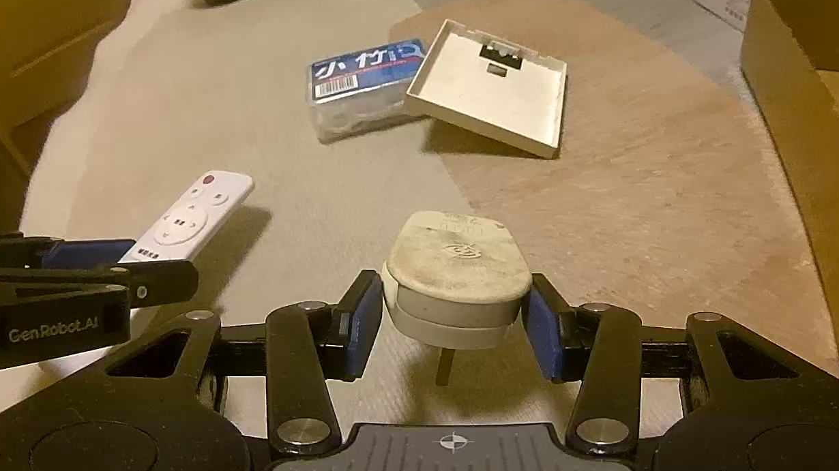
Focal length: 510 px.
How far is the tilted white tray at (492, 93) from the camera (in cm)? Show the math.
Real size ≈ 8.8 cm
Opposite edges: (422, 62), (563, 112)
Apparent size = √((563 - 422)² + (112 - 62)²) = 150 px
Depth = focal length × real size / apparent size = 510 × 8.8 / 150 = 29.9 cm
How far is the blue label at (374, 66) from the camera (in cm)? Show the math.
Real size ≈ 7.4 cm
Opposite edges: (310, 83), (424, 54)
Apparent size = √((424 - 310)² + (83 - 54)²) = 118 px
Depth = focal length × real size / apparent size = 510 × 7.4 / 118 = 32.0 cm
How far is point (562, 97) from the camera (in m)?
0.314
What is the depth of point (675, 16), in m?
0.384
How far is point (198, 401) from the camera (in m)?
0.060
